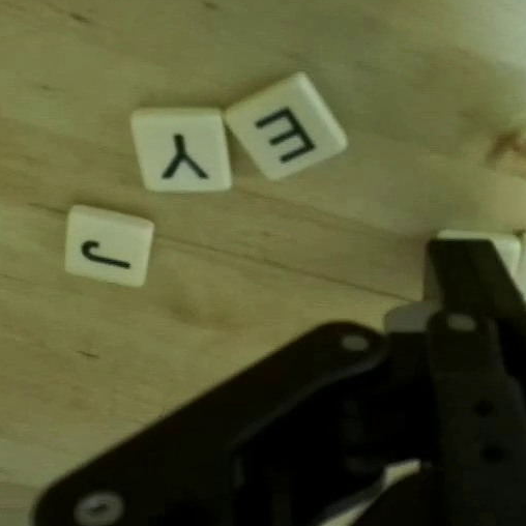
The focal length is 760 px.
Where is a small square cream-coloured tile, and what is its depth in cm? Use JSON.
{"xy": [109, 237], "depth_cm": 17.2}
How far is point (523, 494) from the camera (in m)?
0.079
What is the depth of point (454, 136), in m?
0.156
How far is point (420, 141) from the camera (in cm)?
15.7
